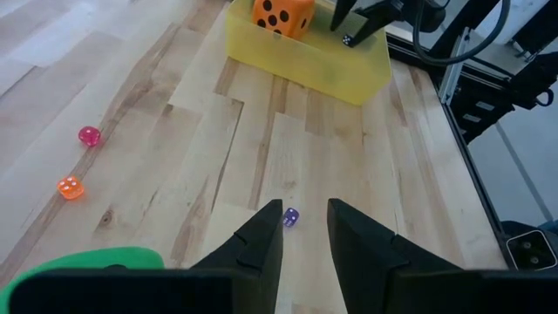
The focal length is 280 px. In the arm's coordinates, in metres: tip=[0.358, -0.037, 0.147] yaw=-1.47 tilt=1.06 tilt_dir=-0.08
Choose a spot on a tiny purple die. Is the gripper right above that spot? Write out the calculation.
Tiny purple die: pixel (291, 215)
Where the gripper would land: (235, 302)
Gap right in the picture ≈ 0.046 m
Gap up in the picture ≈ 0.081 m
Picture right, in the arm's axes = (cos(yaw), sin(yaw)) = (cos(-1.47), sin(-1.47)) = (0.101, -0.995)
Picture up, in the arm's axes = (-sin(yaw), cos(yaw)) = (0.995, 0.101)
Move = gap right · picture right + gap up · picture up = 0.046 · (0.101, -0.995) + 0.081 · (0.995, 0.101) = (0.085, -0.038) m
New position = tip + move = (0.358, -0.037) + (0.085, -0.038) = (0.443, -0.075) m
Length of the move = √(0.085² + (-0.038)²) = 0.093 m
Lined up (within 0.02 m)? 0.093 ≥ 0.02, so no
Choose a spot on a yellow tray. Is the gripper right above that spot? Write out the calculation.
Yellow tray: pixel (347, 72)
Where the gripper would land: (235, 302)
Gap right in the picture ≈ 0.124 m
Gap up in the picture ≈ 0.302 m
Picture right, in the arm's axes = (cos(yaw), sin(yaw)) = (cos(-1.47), sin(-1.47)) = (0.101, -0.995)
Picture up, in the arm's axes = (-sin(yaw), cos(yaw)) = (0.995, 0.101)
Move = gap right · picture right + gap up · picture up = 0.124 · (0.101, -0.995) + 0.302 · (0.995, 0.101) = (0.313, -0.093) m
New position = tip + move = (0.358, -0.037) + (0.313, -0.093) = (0.671, -0.130) m
Length of the move = √(0.313² + (-0.093)²) = 0.327 m
Lined up (within 0.02 m)? 0.327 ≥ 0.02, so no
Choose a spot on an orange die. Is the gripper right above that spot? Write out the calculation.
Orange die: pixel (71, 187)
Where the gripper would land: (235, 302)
Gap right in the picture ≈ -0.149 m
Gap up in the picture ≈ 0.075 m
Picture right, in the arm's axes = (cos(yaw), sin(yaw)) = (cos(-1.47), sin(-1.47)) = (0.101, -0.995)
Picture up, in the arm's axes = (-sin(yaw), cos(yaw)) = (0.995, 0.101)
Move = gap right · picture right + gap up · picture up = -0.149 · (0.101, -0.995) + 0.075 · (0.995, 0.101) = (0.060, 0.156) m
New position = tip + move = (0.358, -0.037) + (0.060, 0.156) = (0.418, 0.119) m
Length of the move = √(0.060² + 0.156²) = 0.167 m
Lined up (within 0.02 m)? 0.167 ≥ 0.02, so no
